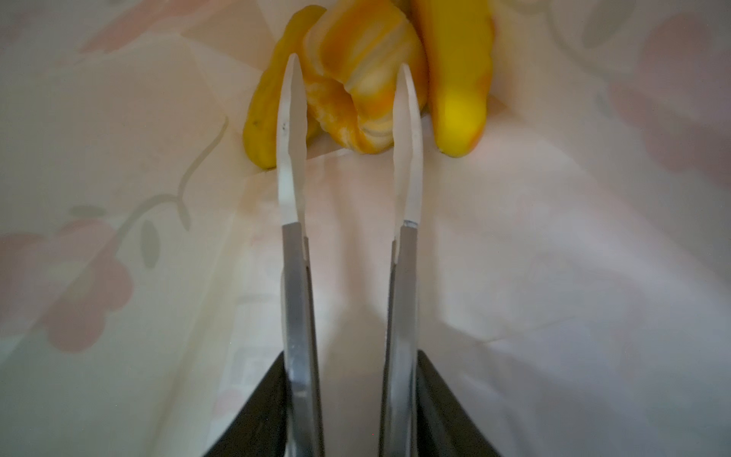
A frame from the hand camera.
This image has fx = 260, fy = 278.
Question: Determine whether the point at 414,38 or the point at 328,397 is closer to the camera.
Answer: the point at 328,397

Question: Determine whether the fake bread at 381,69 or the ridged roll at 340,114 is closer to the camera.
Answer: the fake bread

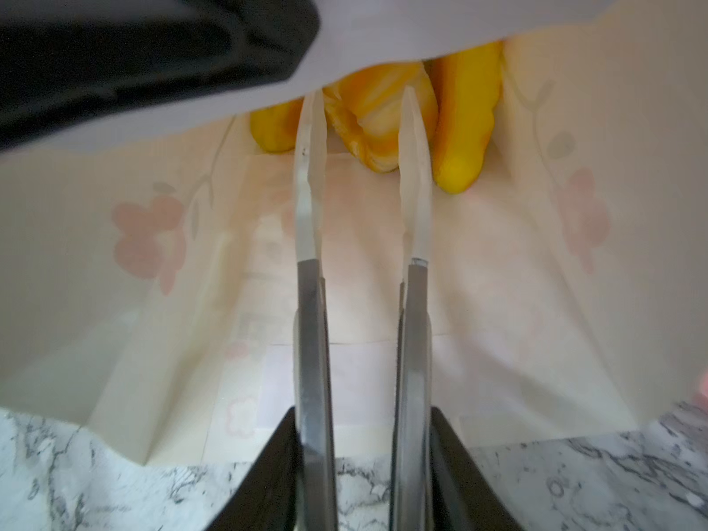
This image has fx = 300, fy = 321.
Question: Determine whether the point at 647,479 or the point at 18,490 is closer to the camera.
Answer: the point at 647,479

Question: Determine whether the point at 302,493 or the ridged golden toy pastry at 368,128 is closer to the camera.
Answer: the point at 302,493

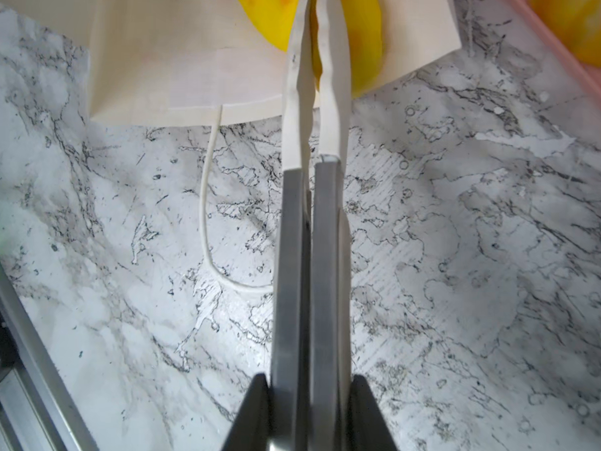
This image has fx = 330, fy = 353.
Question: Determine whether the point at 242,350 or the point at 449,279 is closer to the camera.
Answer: the point at 449,279

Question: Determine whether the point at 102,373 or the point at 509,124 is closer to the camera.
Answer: the point at 509,124

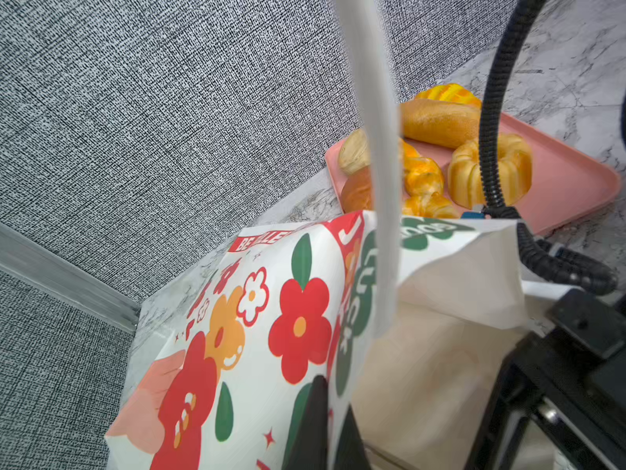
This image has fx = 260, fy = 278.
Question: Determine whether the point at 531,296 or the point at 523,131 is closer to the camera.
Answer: the point at 531,296

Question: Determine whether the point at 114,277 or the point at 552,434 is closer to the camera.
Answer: the point at 552,434

